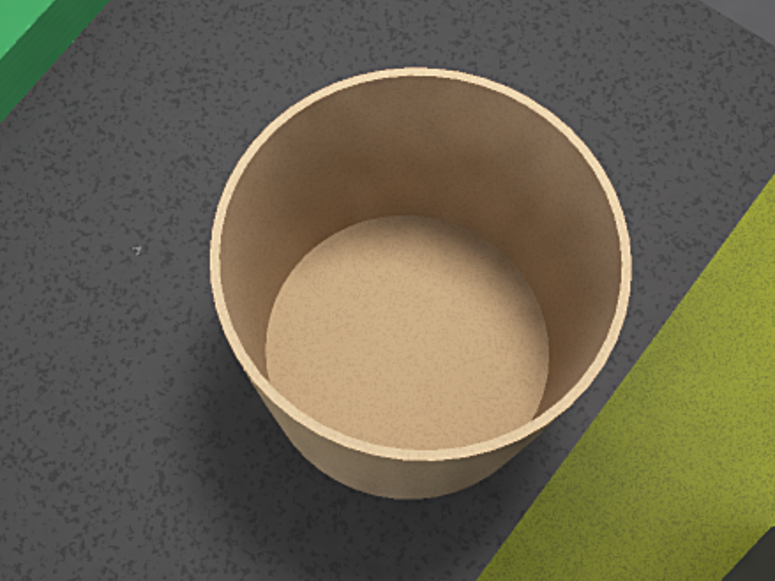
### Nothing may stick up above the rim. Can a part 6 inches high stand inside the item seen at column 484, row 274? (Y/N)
N

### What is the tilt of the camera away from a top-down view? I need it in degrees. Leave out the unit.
19

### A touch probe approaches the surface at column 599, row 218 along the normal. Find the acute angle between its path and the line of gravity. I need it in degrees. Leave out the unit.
89

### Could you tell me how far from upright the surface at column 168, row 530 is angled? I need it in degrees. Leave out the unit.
90

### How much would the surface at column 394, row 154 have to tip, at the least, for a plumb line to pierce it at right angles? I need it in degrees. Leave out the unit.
89

